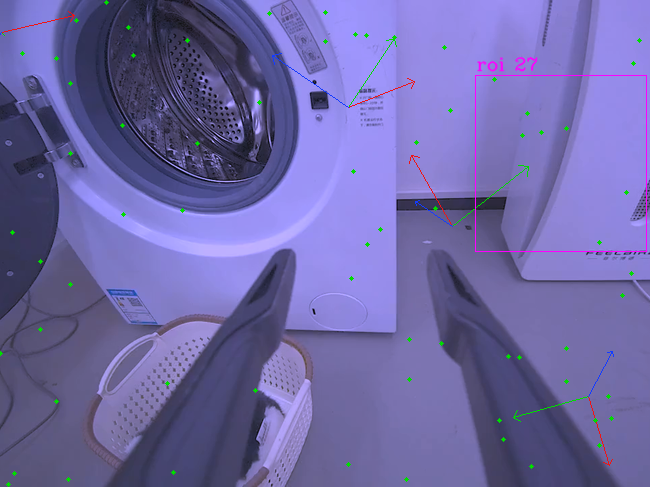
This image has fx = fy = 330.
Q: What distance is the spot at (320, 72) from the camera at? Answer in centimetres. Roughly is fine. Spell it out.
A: Forty-one centimetres.
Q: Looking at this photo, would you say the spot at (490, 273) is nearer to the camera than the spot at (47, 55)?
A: No.
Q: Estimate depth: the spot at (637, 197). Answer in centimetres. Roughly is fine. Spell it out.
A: Fifty-five centimetres.
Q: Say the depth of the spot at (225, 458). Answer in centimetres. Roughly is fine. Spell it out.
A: Six centimetres.
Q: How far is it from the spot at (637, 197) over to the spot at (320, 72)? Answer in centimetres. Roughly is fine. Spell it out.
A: Sixty-one centimetres.
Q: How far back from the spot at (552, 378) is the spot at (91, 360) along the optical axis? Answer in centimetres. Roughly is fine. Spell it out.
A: Twenty-one centimetres.
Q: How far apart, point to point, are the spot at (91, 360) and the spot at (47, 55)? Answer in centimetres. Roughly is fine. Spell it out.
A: Sixty-two centimetres.
